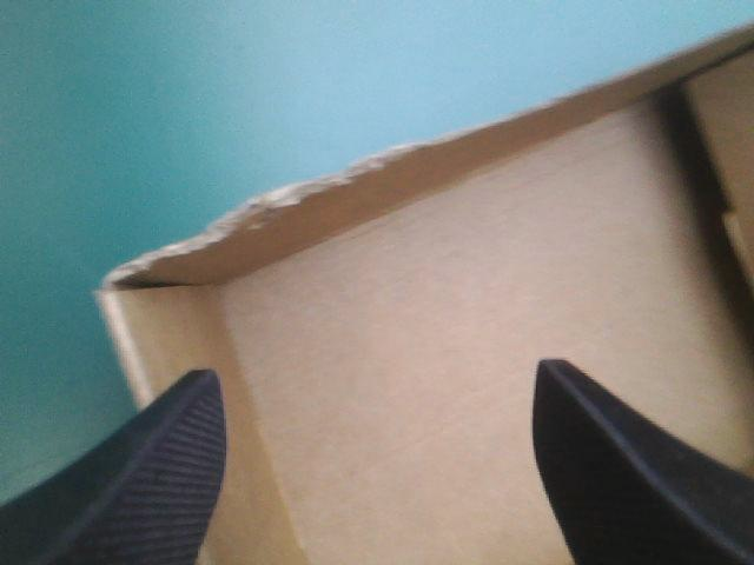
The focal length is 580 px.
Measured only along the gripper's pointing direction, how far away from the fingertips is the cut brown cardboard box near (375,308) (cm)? 13.0 centimeters
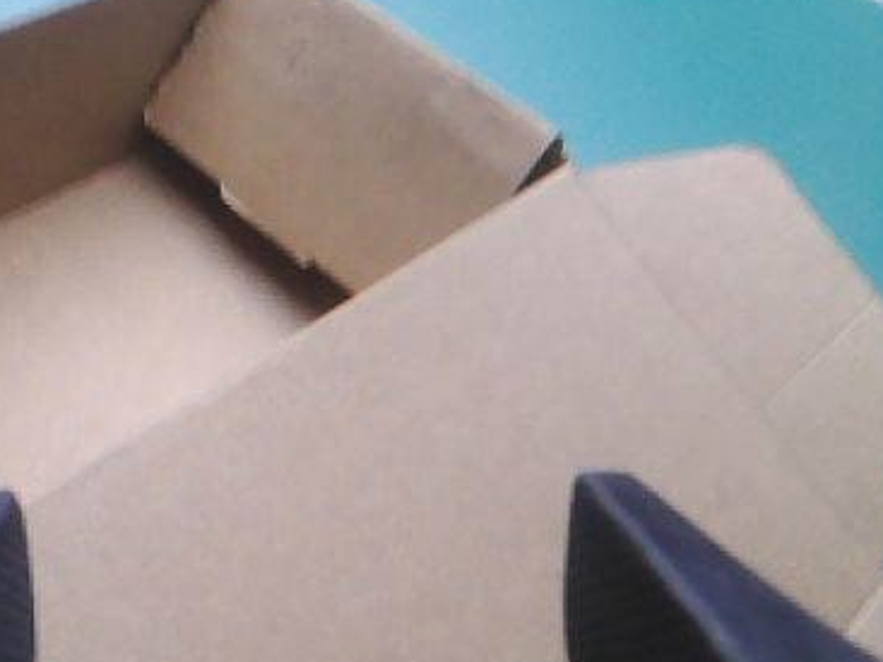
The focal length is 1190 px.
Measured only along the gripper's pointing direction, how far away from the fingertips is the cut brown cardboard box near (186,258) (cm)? 39.3 centimeters
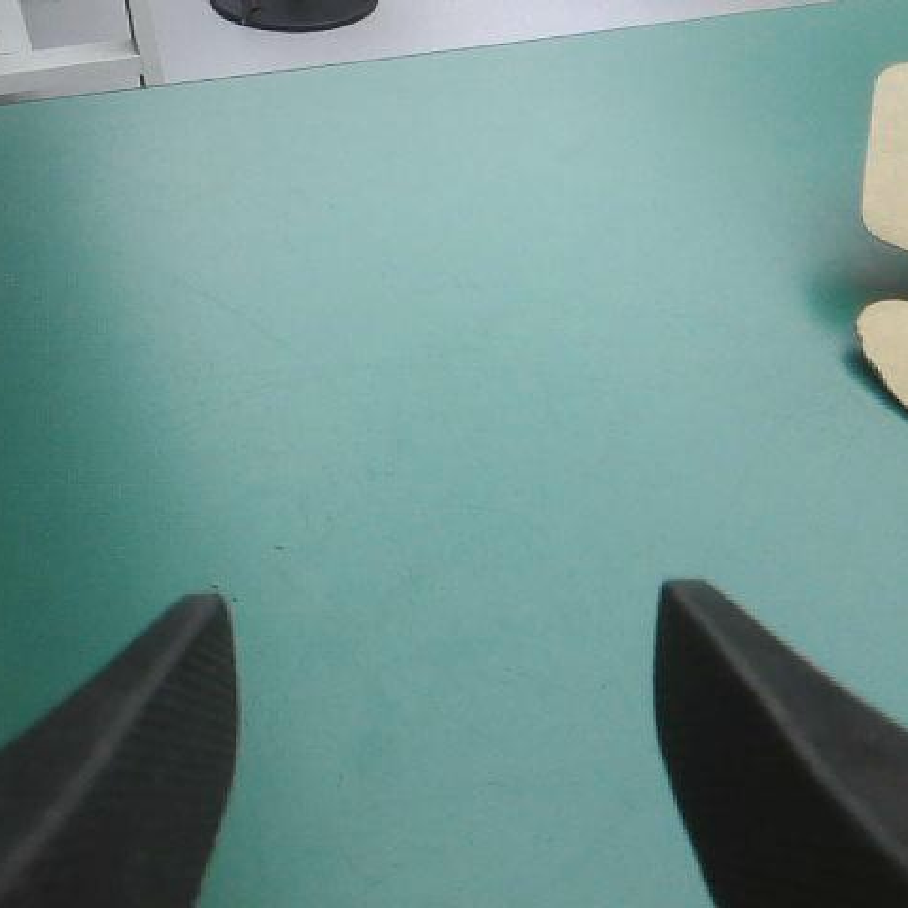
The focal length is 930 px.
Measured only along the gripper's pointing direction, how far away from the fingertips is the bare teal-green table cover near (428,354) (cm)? 33.3 centimeters
